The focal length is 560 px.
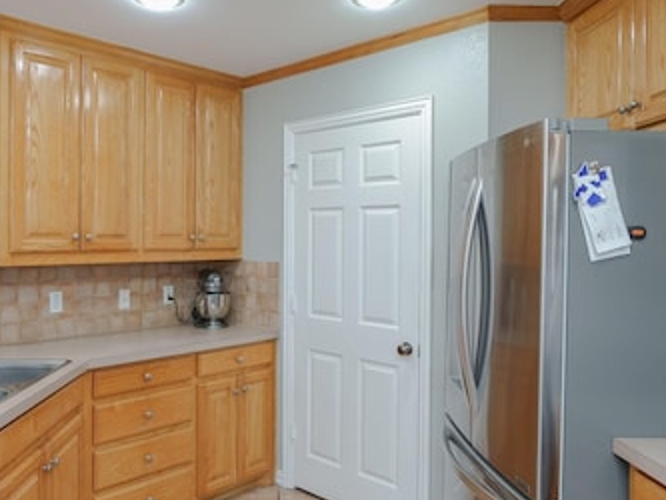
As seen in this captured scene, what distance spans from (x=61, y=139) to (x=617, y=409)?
2442 mm

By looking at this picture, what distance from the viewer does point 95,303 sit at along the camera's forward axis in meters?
3.04

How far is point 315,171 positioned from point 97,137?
1166 millimetres

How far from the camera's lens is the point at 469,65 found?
2.51 metres

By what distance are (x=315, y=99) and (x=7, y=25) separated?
5.09ft

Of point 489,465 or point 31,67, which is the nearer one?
point 489,465

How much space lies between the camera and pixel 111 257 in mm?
2782

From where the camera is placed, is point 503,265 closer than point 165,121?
Yes

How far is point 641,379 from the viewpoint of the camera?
1.64 metres

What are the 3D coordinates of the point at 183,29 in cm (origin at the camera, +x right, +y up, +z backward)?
(-71, 104, -255)

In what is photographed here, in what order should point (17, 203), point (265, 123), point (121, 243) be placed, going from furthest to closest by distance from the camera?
point (265, 123) → point (121, 243) → point (17, 203)

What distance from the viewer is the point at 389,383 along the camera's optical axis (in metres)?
2.83

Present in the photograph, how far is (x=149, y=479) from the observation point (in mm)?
2635

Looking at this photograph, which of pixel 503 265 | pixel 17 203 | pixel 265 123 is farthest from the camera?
pixel 265 123

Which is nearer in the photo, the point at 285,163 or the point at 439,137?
the point at 439,137

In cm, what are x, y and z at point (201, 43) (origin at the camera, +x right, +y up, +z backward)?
(-67, 104, -275)

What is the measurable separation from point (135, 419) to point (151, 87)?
1.73m

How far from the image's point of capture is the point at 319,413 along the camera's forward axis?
10.2 ft

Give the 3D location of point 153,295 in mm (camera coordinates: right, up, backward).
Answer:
(-1114, -274, -3337)

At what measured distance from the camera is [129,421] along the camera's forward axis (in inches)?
99.8

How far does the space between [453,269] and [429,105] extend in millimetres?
840

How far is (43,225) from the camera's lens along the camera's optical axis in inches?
97.5

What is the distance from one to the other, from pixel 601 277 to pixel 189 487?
220cm
